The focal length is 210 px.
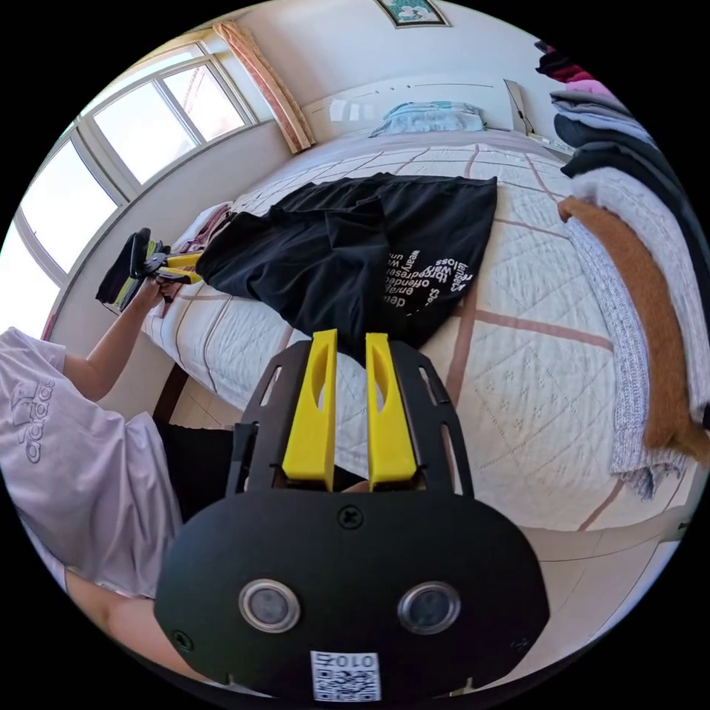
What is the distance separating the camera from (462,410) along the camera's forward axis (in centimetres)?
15.1

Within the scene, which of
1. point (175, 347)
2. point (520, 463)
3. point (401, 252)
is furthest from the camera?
point (175, 347)

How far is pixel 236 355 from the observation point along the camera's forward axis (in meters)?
0.28

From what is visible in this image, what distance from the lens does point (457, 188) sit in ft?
0.97

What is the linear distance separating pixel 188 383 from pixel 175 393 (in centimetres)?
14.8

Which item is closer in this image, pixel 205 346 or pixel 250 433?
pixel 250 433

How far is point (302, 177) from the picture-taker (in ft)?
2.41

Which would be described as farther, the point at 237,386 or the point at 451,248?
the point at 237,386

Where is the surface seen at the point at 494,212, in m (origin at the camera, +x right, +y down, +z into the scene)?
(0.215, -0.223, 0.236)

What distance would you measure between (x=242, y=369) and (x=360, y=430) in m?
0.19

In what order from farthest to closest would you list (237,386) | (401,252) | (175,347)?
1. (175,347)
2. (237,386)
3. (401,252)

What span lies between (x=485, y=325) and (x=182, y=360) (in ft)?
2.04

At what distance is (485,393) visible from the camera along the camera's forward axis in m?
0.15

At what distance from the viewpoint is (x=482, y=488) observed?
13.4 cm

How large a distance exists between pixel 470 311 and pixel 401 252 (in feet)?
0.38

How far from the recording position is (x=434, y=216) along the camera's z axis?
0.27 m

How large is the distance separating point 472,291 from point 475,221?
14.1 cm

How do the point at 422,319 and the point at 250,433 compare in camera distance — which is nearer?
the point at 250,433

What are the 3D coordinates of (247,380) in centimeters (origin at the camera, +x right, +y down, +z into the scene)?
(-14.9, 3.4, 26.4)

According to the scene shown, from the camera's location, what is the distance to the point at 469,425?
0.15 meters

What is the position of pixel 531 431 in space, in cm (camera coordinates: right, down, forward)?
(13.8, 5.9, 12.1)

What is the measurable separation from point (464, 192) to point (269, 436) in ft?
1.49

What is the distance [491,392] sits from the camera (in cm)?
14.6
